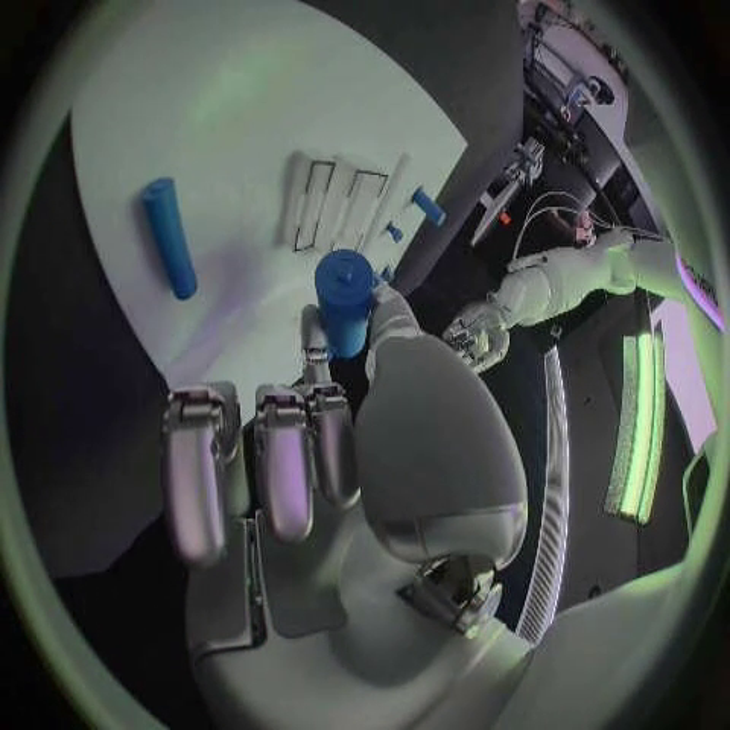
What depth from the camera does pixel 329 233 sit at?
0.145m

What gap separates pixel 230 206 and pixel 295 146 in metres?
0.046

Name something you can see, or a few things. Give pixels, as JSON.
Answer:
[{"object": "stubby blue cylinder", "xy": [345, 301]}, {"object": "longer blue peg", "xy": [168, 234]}]

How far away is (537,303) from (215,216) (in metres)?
0.468

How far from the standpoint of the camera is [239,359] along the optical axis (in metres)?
0.192

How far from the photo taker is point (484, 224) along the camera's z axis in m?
1.253

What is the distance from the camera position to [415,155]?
0.542ft

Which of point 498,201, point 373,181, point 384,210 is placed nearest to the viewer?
point 373,181

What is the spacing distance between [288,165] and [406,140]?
0.391 feet

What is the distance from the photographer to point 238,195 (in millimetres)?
86

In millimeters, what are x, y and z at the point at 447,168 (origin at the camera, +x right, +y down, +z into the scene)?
(130, -230, 229)

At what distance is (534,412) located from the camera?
1.513 metres

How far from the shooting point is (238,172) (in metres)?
0.076

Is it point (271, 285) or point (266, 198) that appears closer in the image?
point (266, 198)

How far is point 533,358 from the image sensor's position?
1878 mm

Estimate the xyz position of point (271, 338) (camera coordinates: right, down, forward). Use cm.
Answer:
(-9.9, -2.4, 21.7)

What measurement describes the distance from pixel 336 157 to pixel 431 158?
150 mm

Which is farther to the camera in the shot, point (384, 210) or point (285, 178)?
point (384, 210)
